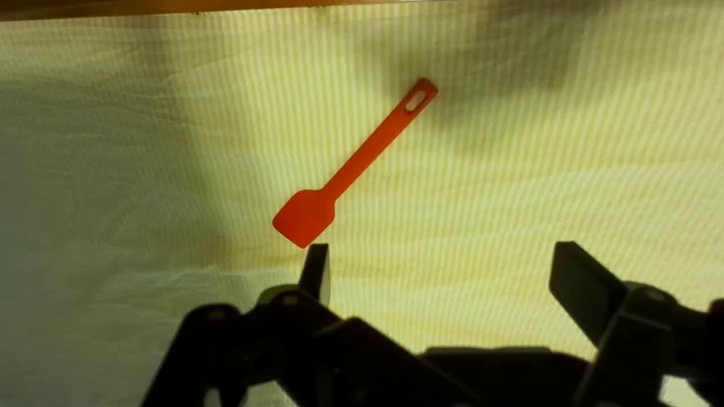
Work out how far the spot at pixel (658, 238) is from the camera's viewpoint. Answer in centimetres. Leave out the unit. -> 40.9
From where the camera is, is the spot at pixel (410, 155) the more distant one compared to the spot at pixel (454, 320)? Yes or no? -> No
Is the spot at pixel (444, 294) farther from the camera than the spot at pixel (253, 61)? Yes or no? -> Yes
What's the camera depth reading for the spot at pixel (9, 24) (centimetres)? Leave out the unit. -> 42.8
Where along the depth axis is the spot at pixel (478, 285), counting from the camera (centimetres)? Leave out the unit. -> 48.8
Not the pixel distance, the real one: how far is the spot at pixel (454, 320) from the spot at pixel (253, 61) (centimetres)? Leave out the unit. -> 38.4
